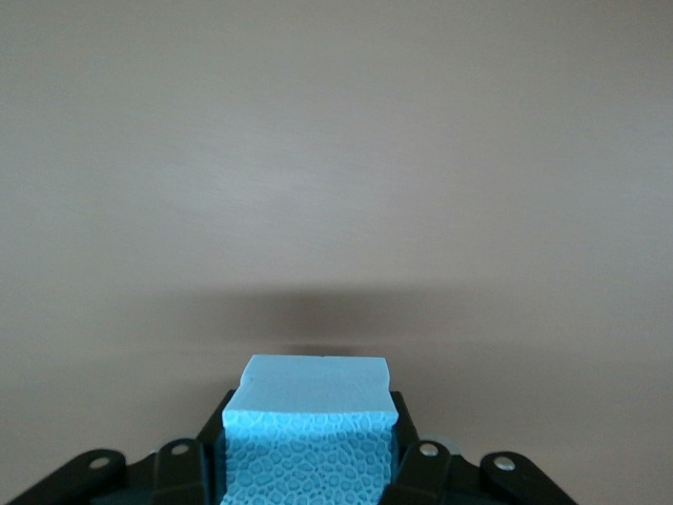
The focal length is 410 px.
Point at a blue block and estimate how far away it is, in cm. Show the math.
Position in the image: (309, 420)
Edge pixels: (225, 429), (391, 431)
Apparent size = sqrt((391 - 225)^2 + (431 - 429)^2) = 166 px
True size: about 5.4 cm
Distance = focal length * true size / apparent size = 410 * 5.4 / 166 = 13.3 cm
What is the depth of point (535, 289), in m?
0.248
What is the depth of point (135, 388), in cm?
23.0
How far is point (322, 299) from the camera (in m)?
0.237
